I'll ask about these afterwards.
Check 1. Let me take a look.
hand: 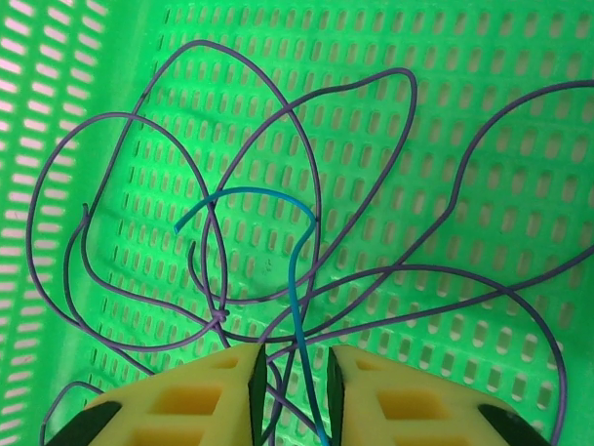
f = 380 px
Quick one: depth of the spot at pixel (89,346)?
6.6 inches
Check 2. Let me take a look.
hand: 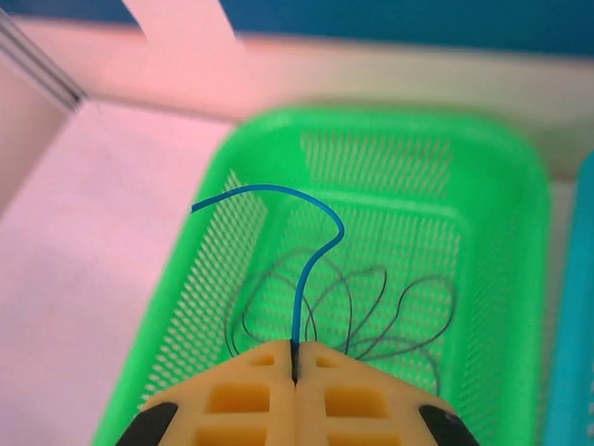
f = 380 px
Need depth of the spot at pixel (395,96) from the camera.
13.7 inches
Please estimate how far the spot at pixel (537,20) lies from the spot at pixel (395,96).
4.9 inches
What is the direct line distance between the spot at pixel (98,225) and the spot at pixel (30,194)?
6.0 inches
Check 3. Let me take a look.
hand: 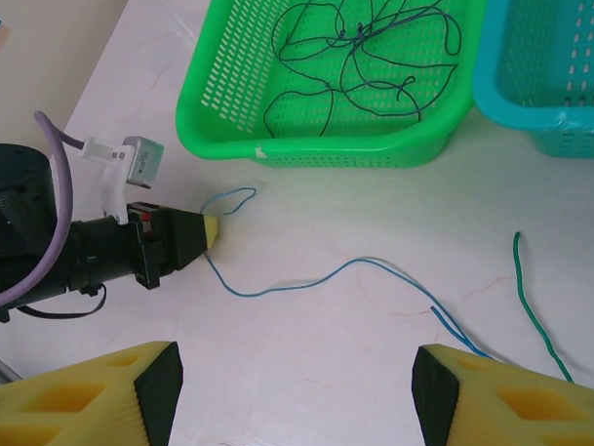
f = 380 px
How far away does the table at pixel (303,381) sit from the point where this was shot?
12.5 inches
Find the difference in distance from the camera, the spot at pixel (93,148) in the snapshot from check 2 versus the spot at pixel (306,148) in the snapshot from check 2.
7.4 inches
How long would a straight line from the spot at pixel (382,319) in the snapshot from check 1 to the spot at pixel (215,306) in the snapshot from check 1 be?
2.5 inches
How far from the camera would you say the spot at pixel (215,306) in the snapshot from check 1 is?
5.7 inches
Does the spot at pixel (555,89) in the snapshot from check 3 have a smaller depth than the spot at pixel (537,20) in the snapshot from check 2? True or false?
False
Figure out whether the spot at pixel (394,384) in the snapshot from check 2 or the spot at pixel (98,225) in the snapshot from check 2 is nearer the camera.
The spot at pixel (394,384) in the snapshot from check 2
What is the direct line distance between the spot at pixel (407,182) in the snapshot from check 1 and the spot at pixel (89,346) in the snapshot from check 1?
5.9 inches
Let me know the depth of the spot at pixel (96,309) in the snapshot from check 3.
17.6 inches
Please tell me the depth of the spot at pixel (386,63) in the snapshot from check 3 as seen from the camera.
15.0 inches
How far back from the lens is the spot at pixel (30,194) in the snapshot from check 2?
21.4 inches
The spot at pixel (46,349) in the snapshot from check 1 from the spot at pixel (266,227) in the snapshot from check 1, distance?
4.5 inches
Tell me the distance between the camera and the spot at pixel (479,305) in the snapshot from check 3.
10.9 inches
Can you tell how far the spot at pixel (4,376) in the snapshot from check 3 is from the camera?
19.6 inches
